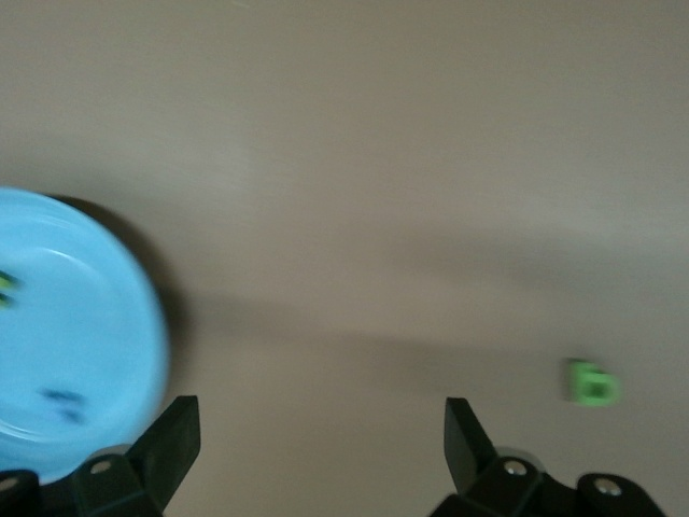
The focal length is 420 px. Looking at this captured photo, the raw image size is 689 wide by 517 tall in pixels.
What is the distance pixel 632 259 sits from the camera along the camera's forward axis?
0.280m

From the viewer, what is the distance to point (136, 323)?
288 mm

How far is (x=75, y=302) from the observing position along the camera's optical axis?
289mm

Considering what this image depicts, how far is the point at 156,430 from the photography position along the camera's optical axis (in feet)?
0.406

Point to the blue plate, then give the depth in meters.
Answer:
(76, 323), 0.291 meters

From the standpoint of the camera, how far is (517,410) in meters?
0.296

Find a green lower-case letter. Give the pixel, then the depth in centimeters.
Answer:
(589, 383), 28.6 centimeters

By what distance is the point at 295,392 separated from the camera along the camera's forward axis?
0.298 m

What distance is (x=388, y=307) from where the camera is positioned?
0.947ft

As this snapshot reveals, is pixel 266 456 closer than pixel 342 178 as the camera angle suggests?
No

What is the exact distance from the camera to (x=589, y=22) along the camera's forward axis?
0.262 metres

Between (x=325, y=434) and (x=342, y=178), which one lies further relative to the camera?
(x=325, y=434)

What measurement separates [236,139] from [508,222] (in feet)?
0.624

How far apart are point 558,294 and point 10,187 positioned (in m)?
0.384

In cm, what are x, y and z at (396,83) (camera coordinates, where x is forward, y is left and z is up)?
(27.0, -3.2, 11.6)

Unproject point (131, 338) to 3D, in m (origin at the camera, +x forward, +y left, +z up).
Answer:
(0.290, 0.151, -0.053)

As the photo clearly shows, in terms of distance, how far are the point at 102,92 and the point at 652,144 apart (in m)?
0.365

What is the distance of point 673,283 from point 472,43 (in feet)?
0.691
